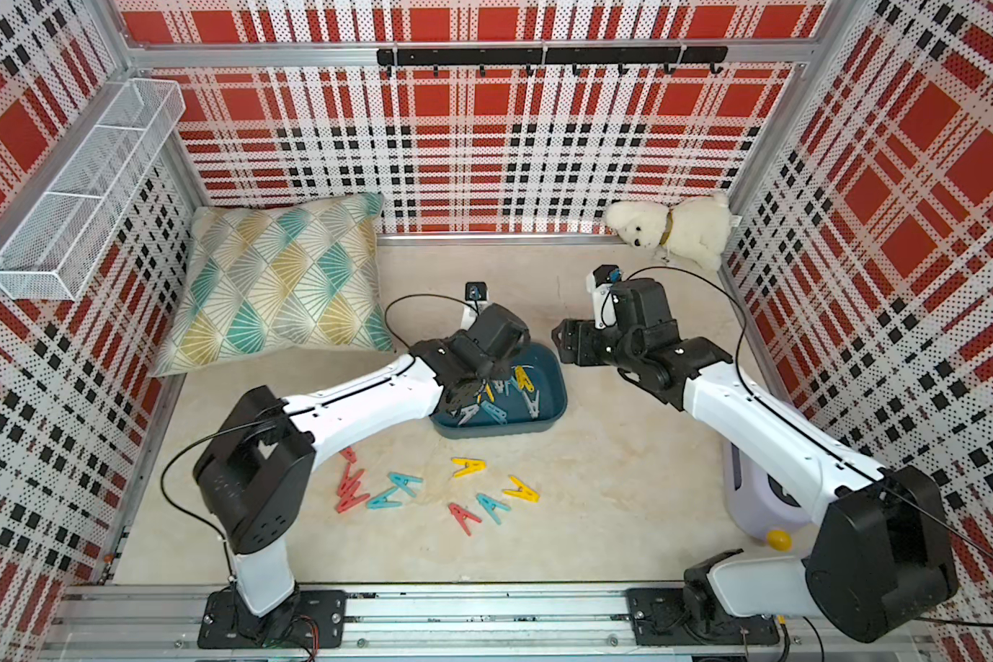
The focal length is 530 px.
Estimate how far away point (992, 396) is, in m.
0.65
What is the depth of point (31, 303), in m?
0.72
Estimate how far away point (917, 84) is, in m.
0.75
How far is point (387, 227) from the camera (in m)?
1.28
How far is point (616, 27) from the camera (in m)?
0.91
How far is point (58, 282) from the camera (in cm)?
62.7
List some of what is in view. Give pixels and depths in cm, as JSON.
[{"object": "grey clothespin", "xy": [535, 405], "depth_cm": 95.4}, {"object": "white wire mesh shelf", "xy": [52, 252], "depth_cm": 70.1}, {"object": "aluminium base rail", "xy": [96, 642], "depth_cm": 74.1}, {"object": "yellow clothespin", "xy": [470, 466], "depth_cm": 88.8}, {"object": "red clothespin", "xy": [462, 516], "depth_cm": 84.4}, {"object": "yellow clothespin", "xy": [521, 489], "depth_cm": 86.9}]
